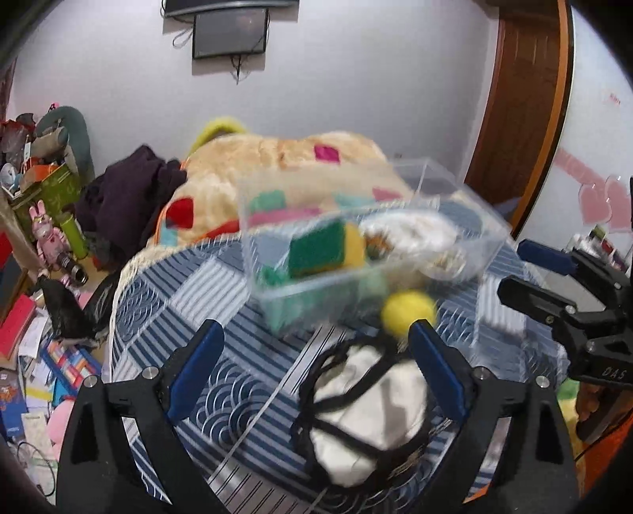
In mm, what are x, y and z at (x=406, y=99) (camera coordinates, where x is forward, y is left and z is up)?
(1397, -638, 1118)

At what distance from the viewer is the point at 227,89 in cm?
106.0

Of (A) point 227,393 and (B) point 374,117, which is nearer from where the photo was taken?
(A) point 227,393

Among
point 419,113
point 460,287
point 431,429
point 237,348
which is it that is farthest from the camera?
point 419,113

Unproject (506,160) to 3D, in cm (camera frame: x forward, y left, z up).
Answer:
(146.4, -158.7, 79.6)

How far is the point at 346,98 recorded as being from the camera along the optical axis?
1.309m

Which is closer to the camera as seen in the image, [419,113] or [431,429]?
[431,429]

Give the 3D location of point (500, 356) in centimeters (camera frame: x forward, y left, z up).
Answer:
(17.5, -18.2, -10.0)

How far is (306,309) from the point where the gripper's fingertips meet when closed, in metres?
0.046

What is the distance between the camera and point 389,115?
1.464 meters

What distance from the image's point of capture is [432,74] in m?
1.281

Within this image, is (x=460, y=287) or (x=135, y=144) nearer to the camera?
(x=460, y=287)

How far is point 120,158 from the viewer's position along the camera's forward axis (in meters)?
1.044

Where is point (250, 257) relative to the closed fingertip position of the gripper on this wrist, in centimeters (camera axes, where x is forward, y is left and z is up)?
(3.6, 4.6, 3.4)

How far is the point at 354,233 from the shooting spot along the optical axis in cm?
17.9

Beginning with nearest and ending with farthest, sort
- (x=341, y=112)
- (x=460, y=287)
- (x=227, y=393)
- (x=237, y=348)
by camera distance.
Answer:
(x=227, y=393), (x=237, y=348), (x=460, y=287), (x=341, y=112)

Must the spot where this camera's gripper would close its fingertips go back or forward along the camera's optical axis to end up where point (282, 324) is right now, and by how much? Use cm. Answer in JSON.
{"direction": "forward", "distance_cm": 5.2}

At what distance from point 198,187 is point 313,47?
45.99 inches

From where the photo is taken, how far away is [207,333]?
9.3 centimetres

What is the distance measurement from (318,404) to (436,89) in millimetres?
2053

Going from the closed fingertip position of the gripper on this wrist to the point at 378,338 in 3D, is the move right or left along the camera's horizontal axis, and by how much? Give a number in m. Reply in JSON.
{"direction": "right", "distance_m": 0.047}

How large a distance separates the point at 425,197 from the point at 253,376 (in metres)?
0.311

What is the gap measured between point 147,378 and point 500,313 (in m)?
0.306

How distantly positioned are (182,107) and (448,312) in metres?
1.505

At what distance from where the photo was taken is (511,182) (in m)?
1.465

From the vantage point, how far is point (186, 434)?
0.132m

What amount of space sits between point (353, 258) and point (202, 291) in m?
0.160
